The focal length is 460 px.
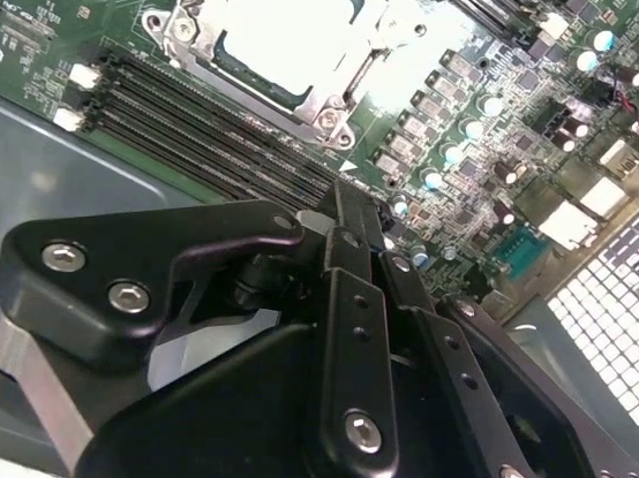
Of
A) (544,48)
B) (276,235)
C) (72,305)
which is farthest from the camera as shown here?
(544,48)

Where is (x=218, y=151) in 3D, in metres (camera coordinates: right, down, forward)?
(-0.047, -0.041, 0.212)

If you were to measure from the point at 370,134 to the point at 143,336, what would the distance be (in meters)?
0.166

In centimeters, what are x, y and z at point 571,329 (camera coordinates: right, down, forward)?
(11.0, 4.0, 20.0)

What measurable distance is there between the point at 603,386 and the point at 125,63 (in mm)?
232

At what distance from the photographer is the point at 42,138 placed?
0.654 feet

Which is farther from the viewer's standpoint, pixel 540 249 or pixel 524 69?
pixel 540 249

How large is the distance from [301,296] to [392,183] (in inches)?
4.99

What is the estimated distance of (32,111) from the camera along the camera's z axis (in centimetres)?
20.1

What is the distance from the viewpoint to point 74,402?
0.063m

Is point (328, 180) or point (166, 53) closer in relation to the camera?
point (166, 53)

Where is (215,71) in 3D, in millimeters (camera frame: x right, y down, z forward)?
(-44, -71, 192)

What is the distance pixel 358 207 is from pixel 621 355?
121 millimetres

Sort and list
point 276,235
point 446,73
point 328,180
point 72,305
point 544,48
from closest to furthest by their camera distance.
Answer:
point 72,305, point 276,235, point 544,48, point 446,73, point 328,180

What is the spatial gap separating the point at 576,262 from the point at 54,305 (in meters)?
0.216

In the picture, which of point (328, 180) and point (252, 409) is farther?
point (328, 180)

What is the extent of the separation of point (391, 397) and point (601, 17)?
0.199 metres

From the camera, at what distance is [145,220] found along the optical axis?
89 millimetres

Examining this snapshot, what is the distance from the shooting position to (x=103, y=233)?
3.14 inches

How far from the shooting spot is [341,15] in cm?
18.0

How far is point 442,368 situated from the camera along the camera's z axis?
85mm

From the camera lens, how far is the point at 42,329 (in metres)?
0.067

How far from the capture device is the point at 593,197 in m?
0.201
